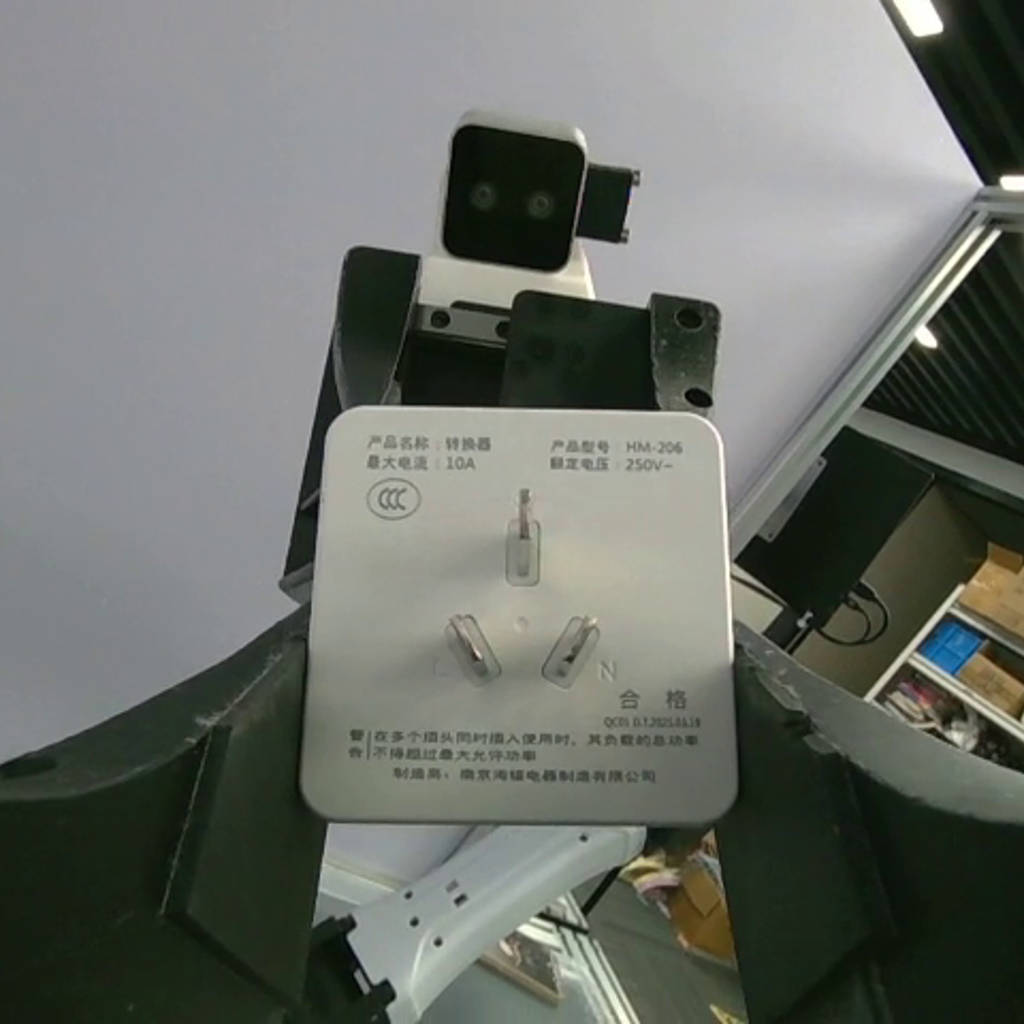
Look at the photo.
The white power strip less wide than 3 centimetres?
[A] No
[B] Yes
[A]
So how far away from us is the white power strip in this picture?
[A] 17.9 centimetres
[B] 11.9 centimetres
[B]
